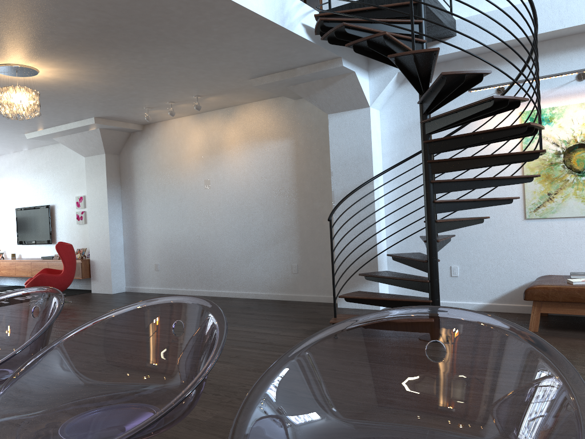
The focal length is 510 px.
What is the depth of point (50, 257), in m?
10.393
